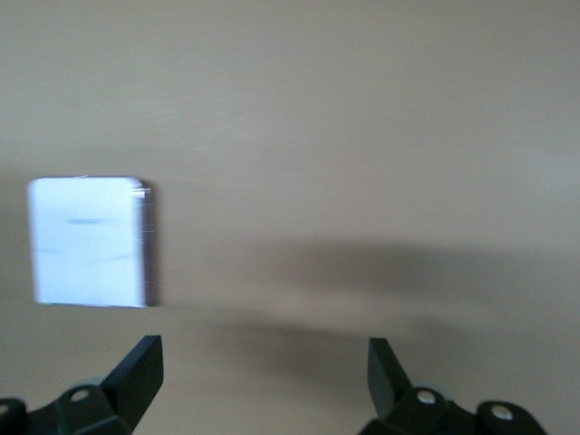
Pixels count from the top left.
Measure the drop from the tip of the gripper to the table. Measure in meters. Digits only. 0.07
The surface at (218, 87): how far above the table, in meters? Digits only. 0.00
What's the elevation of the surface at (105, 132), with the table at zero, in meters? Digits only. 0.00
